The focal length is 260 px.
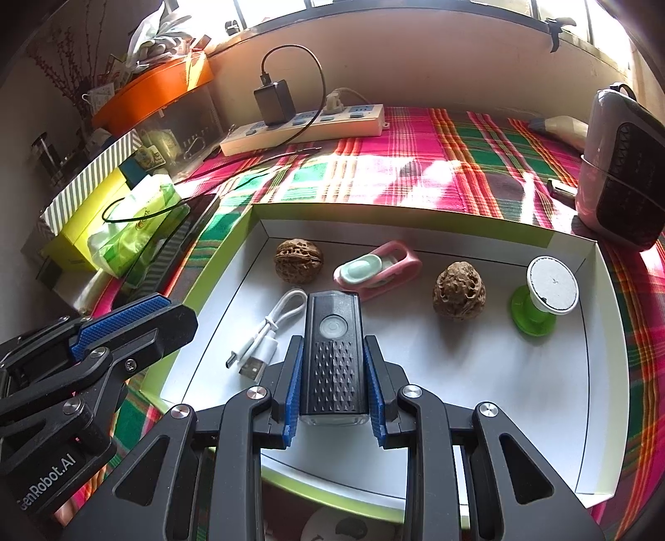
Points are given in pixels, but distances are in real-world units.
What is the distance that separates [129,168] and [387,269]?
21.23 inches

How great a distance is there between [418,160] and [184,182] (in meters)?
0.345

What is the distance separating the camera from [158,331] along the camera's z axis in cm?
8.3

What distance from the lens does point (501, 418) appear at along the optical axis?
58mm

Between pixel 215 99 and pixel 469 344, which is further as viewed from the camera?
pixel 215 99

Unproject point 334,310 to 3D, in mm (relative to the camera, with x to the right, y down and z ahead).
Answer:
(2, 15, 122)

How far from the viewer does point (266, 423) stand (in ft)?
0.223

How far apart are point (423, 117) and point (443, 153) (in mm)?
134

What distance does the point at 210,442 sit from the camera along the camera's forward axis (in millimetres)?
62

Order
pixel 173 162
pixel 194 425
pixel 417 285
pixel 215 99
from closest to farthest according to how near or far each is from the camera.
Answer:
pixel 194 425 → pixel 417 285 → pixel 173 162 → pixel 215 99

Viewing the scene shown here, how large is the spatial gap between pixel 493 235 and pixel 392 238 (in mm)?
63

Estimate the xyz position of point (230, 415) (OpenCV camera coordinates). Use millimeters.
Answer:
(-30, 41, 65)

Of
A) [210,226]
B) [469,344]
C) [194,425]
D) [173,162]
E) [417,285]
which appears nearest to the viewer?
[194,425]

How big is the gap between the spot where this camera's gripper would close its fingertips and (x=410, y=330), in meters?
0.042

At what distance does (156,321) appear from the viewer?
0.084 metres

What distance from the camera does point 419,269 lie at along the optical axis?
0.140 metres

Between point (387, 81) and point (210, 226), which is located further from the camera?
point (387, 81)

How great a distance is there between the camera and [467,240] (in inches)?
5.30

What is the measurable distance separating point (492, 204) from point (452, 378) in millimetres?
148

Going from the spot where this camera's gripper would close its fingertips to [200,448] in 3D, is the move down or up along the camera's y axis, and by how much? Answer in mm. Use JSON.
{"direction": "down", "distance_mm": 18}

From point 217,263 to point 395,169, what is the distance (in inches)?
6.96

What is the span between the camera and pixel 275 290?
164mm

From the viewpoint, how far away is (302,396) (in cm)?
9.5

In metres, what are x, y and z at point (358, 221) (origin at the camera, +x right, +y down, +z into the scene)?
(0.017, -0.036, 0.154)

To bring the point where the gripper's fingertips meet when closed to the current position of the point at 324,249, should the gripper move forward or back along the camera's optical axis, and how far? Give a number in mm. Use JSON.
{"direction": "forward", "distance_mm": 45}

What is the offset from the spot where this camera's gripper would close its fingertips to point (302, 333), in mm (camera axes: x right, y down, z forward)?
(-17, -6, 13)

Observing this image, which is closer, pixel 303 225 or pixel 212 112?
pixel 303 225
